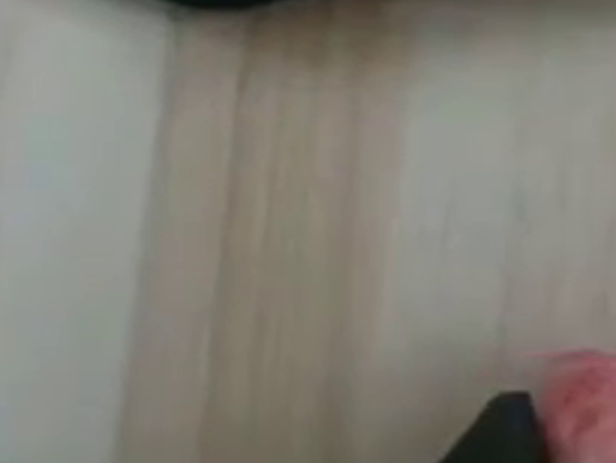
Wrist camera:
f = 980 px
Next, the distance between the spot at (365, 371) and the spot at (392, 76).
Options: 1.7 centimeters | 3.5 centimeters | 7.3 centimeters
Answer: 3.5 centimeters
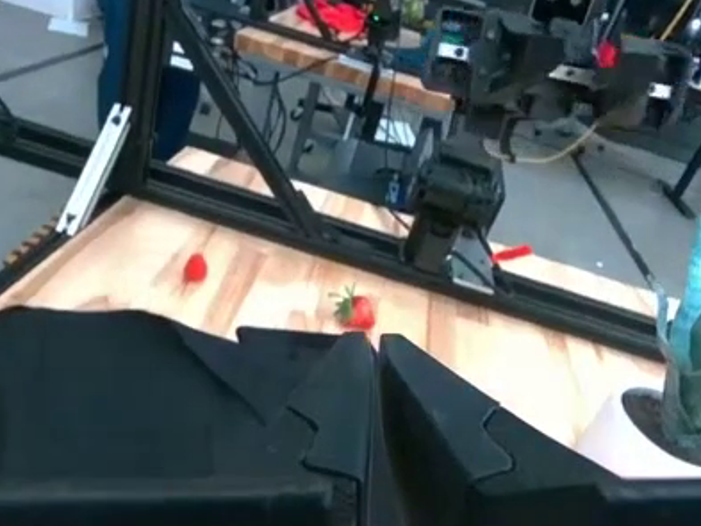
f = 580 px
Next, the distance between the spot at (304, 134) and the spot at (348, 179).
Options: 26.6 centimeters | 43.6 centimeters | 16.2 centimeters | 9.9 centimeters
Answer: 43.6 centimeters
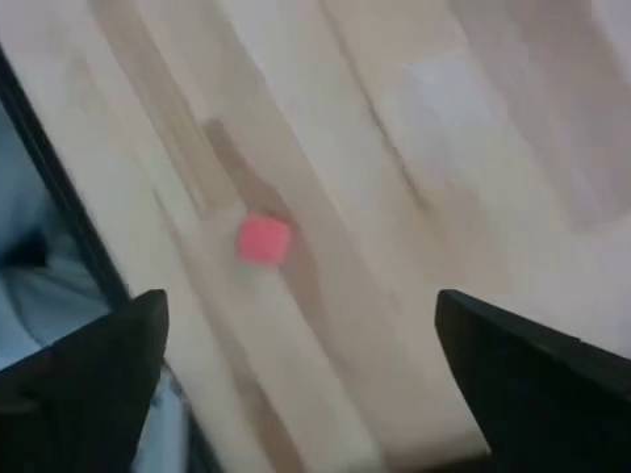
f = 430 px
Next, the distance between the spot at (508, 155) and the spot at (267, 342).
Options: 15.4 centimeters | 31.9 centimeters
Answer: 15.4 centimeters
